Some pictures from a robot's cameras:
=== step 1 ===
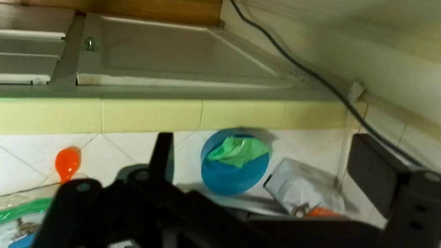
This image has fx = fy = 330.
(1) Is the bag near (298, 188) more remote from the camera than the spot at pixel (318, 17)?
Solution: No.
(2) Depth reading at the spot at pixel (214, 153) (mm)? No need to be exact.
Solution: Approximately 554 millimetres.
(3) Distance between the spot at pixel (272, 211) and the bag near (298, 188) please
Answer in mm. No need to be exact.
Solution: Approximately 76 millimetres.
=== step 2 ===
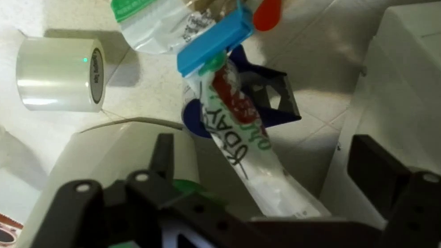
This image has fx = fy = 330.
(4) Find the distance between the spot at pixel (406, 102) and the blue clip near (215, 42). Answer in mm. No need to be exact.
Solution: Approximately 136 millimetres.
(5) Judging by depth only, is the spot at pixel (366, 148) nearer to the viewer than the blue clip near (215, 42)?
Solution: Yes.
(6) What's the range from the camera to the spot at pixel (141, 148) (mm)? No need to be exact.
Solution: Approximately 296 millimetres.
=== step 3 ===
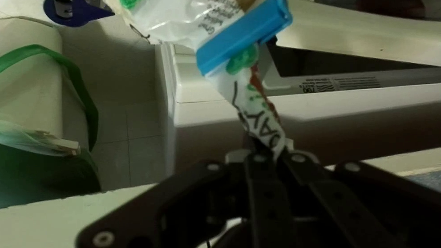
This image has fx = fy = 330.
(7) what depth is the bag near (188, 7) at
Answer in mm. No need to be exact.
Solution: Approximately 133 millimetres.
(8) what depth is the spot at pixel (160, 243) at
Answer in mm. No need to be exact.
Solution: Approximately 88 millimetres.
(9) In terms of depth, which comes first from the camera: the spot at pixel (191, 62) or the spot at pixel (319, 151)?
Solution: The spot at pixel (191, 62).
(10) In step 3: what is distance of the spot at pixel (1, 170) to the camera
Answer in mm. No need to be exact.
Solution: Approximately 395 millimetres.
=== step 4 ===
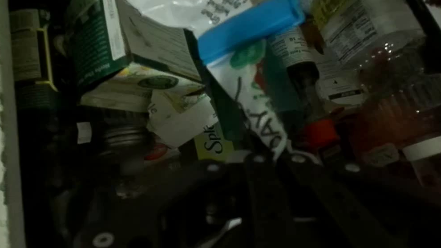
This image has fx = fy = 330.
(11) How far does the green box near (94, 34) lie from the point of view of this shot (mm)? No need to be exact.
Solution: Approximately 227 millimetres.
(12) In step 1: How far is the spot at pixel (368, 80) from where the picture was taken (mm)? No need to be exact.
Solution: Approximately 622 millimetres.
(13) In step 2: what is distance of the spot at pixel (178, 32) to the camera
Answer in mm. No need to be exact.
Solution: Approximately 193 millimetres.
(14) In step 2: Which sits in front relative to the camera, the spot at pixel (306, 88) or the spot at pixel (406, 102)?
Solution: The spot at pixel (406, 102).
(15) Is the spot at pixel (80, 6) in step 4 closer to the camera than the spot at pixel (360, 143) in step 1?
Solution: No.
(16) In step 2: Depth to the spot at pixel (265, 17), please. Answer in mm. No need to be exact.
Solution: Approximately 244 millimetres.
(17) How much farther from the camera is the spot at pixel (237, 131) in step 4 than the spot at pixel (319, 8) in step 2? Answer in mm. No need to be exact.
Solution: 80 millimetres.
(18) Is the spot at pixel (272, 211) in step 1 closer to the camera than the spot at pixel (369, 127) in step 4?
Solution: No.
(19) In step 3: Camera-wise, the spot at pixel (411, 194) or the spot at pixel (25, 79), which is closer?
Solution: The spot at pixel (411, 194).
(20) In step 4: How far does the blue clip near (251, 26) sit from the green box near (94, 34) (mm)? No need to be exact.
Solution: Approximately 141 millimetres.
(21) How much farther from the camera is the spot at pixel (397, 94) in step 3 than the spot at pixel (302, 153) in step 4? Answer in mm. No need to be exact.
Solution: 267 millimetres.
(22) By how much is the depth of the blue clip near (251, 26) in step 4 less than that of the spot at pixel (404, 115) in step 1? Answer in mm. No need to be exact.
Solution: 425 millimetres.
